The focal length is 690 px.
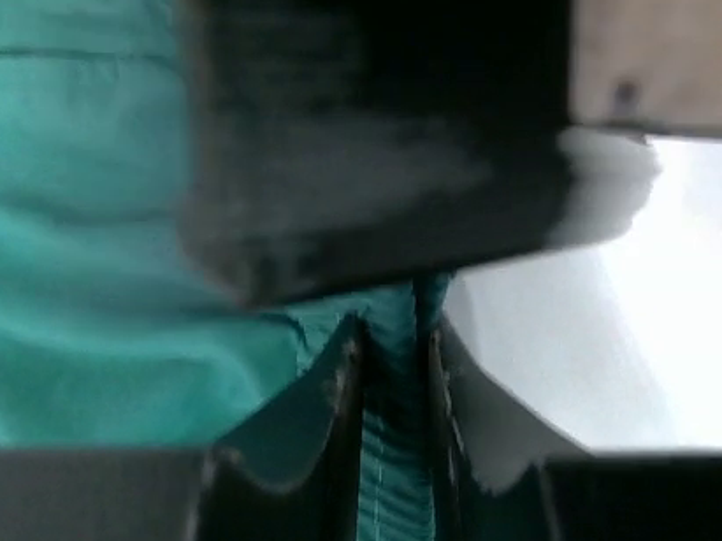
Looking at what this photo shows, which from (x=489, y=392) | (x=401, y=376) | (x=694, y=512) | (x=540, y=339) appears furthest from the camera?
(x=540, y=339)

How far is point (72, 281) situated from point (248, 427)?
5.25 inches

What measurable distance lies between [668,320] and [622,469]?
13.6 cm

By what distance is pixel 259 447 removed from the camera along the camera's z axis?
0.075m

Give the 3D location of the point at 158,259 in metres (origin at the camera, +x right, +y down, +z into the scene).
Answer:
(-0.056, -0.003, 0.189)

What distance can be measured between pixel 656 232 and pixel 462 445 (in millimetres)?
100

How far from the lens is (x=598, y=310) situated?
160 mm

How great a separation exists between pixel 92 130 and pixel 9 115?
3.2cm

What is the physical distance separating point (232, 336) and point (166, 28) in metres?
0.086

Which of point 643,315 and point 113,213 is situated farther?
point 113,213

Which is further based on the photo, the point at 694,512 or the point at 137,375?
the point at 137,375

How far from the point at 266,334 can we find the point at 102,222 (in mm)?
60

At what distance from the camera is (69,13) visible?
0.642 feet

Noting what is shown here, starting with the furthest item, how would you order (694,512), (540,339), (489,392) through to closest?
1. (540,339)
2. (489,392)
3. (694,512)

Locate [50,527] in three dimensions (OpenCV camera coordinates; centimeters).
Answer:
(-1.4, 1.2, 3.2)

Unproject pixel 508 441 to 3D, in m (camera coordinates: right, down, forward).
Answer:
(0.016, 0.019, 0.075)

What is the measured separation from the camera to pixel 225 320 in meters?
0.179

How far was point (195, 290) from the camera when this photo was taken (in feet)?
0.605

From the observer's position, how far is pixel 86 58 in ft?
0.635

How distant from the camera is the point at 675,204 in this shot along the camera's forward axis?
151 mm

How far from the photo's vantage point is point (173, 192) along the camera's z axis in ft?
0.613

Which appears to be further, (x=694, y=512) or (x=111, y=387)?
(x=111, y=387)

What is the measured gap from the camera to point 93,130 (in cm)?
19.5
